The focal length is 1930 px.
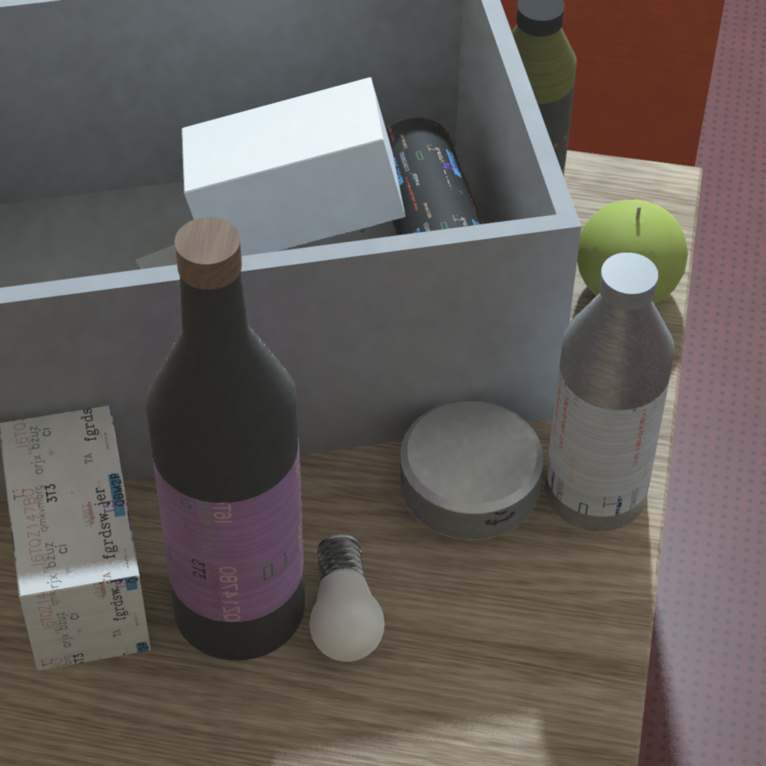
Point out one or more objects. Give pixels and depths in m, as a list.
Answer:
- bottle (226, 462): 0.948 m

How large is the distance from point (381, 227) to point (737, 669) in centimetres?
98.0

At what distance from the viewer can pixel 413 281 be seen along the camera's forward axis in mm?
1082

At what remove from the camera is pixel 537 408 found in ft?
3.913

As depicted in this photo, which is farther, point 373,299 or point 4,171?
point 4,171

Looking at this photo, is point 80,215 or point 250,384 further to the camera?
point 80,215

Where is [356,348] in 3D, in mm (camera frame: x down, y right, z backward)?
(-20, -15, -1116)

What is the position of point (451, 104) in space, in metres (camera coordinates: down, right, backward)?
(-0.192, 0.047, -1.325)

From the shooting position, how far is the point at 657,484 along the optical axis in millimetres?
1171

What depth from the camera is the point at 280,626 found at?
3.541ft

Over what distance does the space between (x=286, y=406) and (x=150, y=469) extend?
0.231 meters

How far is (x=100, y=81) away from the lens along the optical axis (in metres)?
1.251

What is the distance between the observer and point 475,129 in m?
1.277

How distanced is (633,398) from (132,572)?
11.32 inches

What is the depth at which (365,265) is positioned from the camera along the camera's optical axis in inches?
41.90

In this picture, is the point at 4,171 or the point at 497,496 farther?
the point at 4,171

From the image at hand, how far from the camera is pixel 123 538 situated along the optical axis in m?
1.050

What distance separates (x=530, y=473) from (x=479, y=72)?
0.274m
